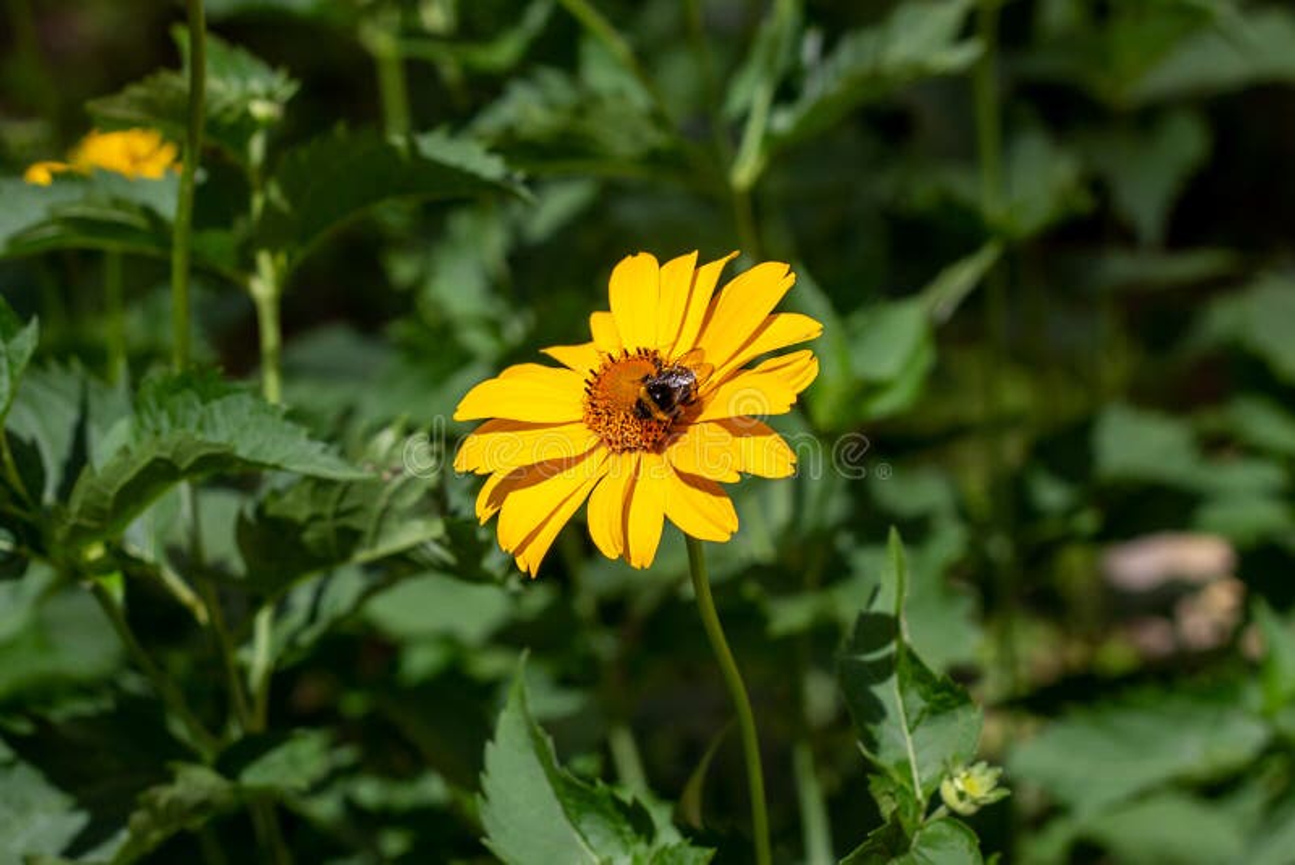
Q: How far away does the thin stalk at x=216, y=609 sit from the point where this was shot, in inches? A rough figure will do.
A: 15
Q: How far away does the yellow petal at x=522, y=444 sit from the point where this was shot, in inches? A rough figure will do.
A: 13
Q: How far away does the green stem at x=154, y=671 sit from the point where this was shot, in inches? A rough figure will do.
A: 15
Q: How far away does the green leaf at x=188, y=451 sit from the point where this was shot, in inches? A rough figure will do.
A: 13
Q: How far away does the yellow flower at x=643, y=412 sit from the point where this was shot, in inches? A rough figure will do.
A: 13
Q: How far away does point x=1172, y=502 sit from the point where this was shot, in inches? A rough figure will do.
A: 21
